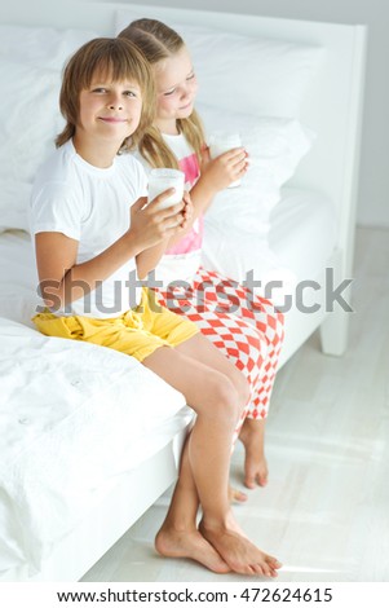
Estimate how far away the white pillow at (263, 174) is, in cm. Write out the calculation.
Opposite edges: (255, 115), (255, 234)
Actual size ≈ 29.8 cm
Size in the image = 234 - 115 = 119 px
Focal length ≈ 1150 px
Depth = focal length × actual size / size in the image = 1150 × 29.8 / 119 = 288.0 cm
